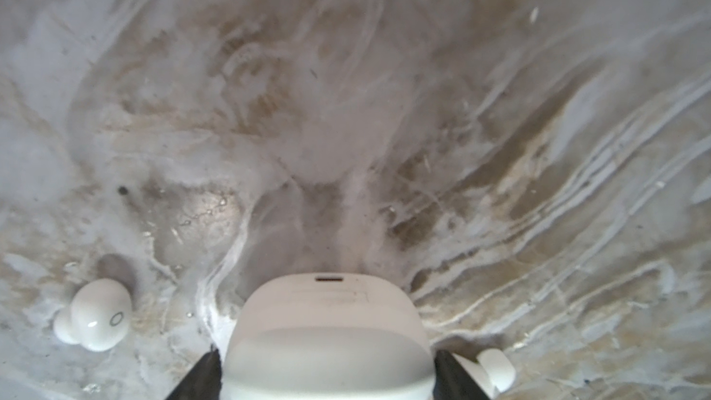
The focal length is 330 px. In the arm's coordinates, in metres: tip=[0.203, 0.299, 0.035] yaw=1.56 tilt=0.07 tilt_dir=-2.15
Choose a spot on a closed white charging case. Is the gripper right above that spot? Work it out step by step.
Closed white charging case: at (324, 349)
Where the gripper would land: (323, 368)
Gap right in the picture: about 0.001 m
Gap up in the picture: about 0.014 m
Picture right, in the arm's axes = (cos(yaw), sin(yaw)) = (cos(1.56), sin(1.56)) = (0.011, 1.000)
Picture up, in the arm's axes = (-sin(yaw), cos(yaw)) = (-1.000, 0.011)
Move = gap right * picture right + gap up * picture up = 0.001 * (0.011, 1.000) + 0.014 * (-1.000, 0.011) = (-0.014, 0.001) m
New position = tip + move = (0.203, 0.299) + (-0.014, 0.001) = (0.189, 0.300) m
Length of the move = sqrt((-0.014)^2 + 0.001^2) = 0.014 m
Lined up (within 0.02 m)? 0.014 < 0.02, so yes
